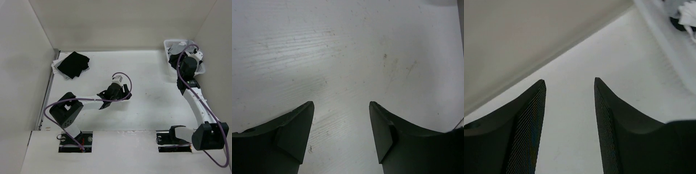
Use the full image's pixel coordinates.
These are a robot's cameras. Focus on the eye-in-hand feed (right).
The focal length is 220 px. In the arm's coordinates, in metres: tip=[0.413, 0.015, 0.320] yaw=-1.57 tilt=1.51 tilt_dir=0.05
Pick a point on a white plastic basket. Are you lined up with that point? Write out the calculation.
White plastic basket: pixel (664, 40)
Where the gripper would land if lowered straight down: (682, 154)
Offset right in the picture ≈ 0.040 m, ignoring height (the point only appears left of the landing spot because of the viewpoint)
Offset up in the picture ≈ 0.147 m
Picture right, in the arm's axes = (cos(yaw), sin(yaw)) = (cos(-1.57), sin(-1.57)) = (0.001, -1.000)
Picture up, in the arm's axes = (-sin(yaw), cos(yaw)) = (1.000, 0.001)
Move = offset right × picture right + offset up × picture up = 0.040 × (0.001, -1.000) + 0.147 × (1.000, 0.001) = (0.147, -0.040) m
New position = tip + move = (0.413, 0.015) + (0.147, -0.040) = (0.560, -0.025) m
Distance to move = √(0.147² + (-0.040)²) = 0.152 m
Lined up (within 0.02 m)? 0.152 ≥ 0.02, so no
